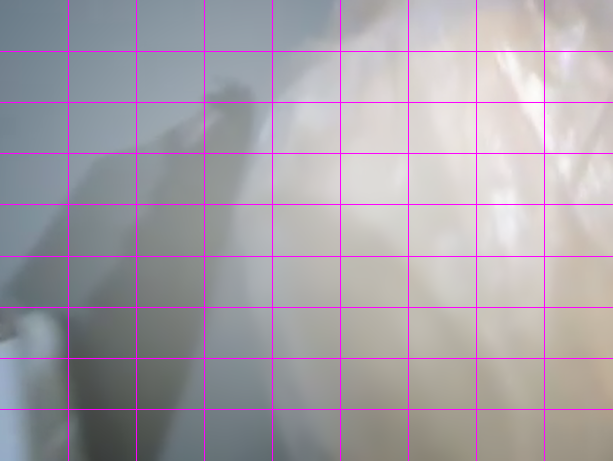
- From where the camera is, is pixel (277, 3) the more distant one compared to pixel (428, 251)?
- yes
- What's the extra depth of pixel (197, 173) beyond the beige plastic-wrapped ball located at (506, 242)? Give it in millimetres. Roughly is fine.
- 23 mm
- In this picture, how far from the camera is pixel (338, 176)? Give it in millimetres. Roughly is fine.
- 105 mm
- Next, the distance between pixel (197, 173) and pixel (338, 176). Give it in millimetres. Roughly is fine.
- 24 mm
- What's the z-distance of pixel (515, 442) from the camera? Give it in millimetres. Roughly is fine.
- 92 mm
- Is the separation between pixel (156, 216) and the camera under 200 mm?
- yes
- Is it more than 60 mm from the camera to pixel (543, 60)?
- yes
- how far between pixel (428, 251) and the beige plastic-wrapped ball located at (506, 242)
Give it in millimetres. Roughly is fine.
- 11 mm
